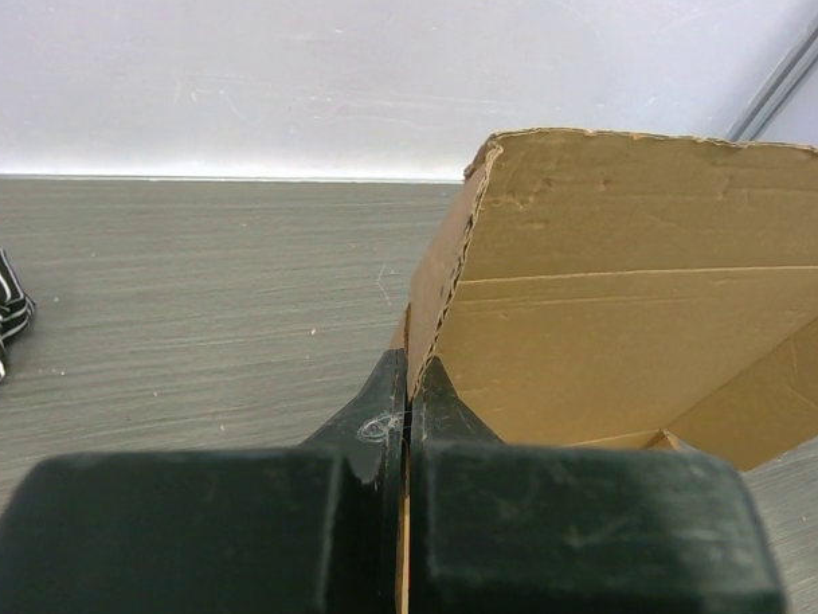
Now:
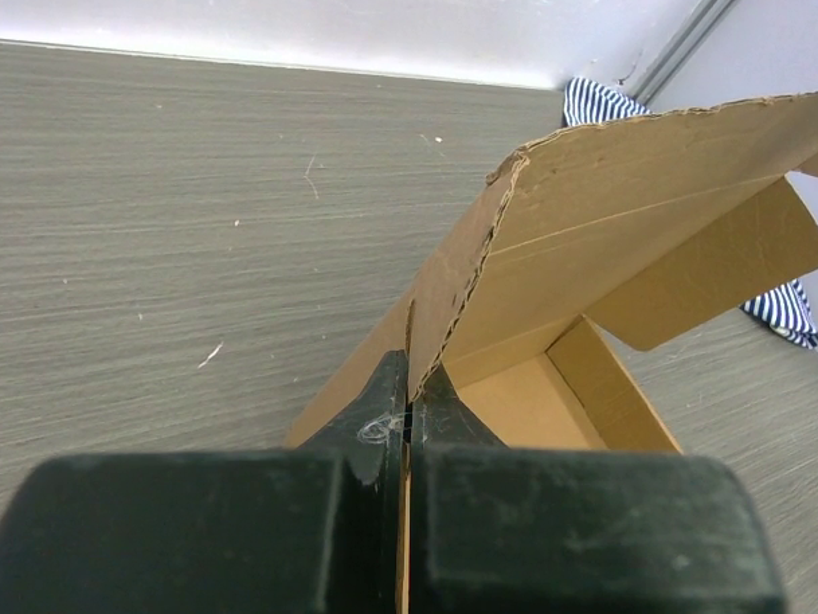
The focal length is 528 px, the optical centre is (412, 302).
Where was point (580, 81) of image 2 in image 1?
hidden
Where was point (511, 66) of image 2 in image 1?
hidden
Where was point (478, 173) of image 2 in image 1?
hidden
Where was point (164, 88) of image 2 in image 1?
[248, 208]
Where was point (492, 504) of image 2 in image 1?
on the gripper
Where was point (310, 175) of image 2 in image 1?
[382, 282]
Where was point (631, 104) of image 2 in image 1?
hidden
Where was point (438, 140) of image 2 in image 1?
hidden
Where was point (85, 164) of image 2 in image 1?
[177, 281]
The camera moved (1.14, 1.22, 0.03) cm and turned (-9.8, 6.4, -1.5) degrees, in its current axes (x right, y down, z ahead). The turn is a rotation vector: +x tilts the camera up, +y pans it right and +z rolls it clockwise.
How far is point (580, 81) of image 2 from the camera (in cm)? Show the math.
In image 1: hidden, so can't triangulate
Depth by eye ≈ 76.2 cm
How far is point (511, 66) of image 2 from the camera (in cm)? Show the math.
In image 1: hidden, so can't triangulate
Depth by eye ≈ 71.4 cm
